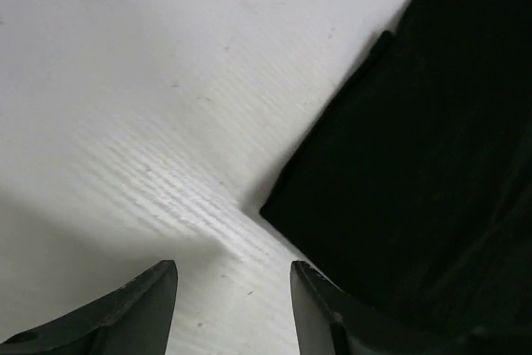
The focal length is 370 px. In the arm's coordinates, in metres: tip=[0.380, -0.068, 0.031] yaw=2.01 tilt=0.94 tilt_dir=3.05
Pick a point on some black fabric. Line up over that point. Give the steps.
Black fabric: pixel (414, 194)
Where the gripper would land: (208, 261)
Offset right in the picture ≈ 0.145 m
Offset up in the picture ≈ 0.028 m
Picture right, in the arm's axes = (cos(yaw), sin(yaw)) = (cos(2.01), sin(2.01)) = (-0.425, 0.905)
Picture up, in the arm's axes = (-sin(yaw), cos(yaw)) = (-0.905, -0.425)
Move = offset right · picture right + offset up · picture up = 0.145 · (-0.425, 0.905) + 0.028 · (-0.905, -0.425) = (-0.087, 0.119) m
Target = tip + move = (0.380, -0.068) + (-0.087, 0.119) = (0.293, 0.051) m
Length of the move = √((-0.087)² + 0.119²) = 0.147 m
Lined up already (within 0.02 m)? 0.147 ≥ 0.02, so no
